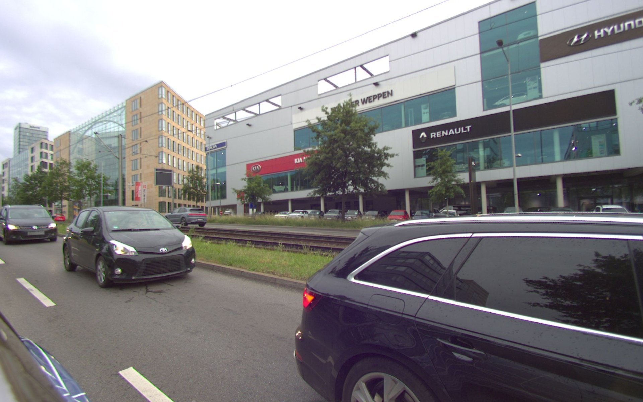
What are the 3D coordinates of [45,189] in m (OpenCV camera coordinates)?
(-61.18, -2.30, 75.32)

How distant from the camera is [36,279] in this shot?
22.7 ft

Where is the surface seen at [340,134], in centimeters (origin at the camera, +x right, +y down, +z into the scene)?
(194, -505, 2663)

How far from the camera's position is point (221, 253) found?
9.73 m

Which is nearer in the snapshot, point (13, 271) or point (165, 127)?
point (13, 271)

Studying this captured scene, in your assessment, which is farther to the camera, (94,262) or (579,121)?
(579,121)

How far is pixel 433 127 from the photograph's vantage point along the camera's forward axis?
3502 cm

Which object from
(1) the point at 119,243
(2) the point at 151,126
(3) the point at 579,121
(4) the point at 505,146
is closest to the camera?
(1) the point at 119,243

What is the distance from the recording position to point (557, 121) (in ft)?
92.9

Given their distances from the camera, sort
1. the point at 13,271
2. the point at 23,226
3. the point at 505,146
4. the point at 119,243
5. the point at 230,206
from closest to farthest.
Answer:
1. the point at 119,243
2. the point at 13,271
3. the point at 23,226
4. the point at 505,146
5. the point at 230,206

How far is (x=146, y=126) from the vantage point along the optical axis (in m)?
74.8

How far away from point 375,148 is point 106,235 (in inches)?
1103

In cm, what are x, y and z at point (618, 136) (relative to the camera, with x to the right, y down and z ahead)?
(2349, -480, 2598)

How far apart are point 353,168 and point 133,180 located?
220 ft

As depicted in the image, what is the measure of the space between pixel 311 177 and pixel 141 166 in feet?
196

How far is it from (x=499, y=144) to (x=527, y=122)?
9.02ft

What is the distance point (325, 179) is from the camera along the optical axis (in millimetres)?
29937

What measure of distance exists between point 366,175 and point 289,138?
2226cm

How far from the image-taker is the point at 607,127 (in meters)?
26.5

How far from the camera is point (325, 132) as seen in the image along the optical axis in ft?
103

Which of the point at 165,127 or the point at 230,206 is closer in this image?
the point at 230,206

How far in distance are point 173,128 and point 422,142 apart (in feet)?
200

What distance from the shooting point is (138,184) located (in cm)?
7090
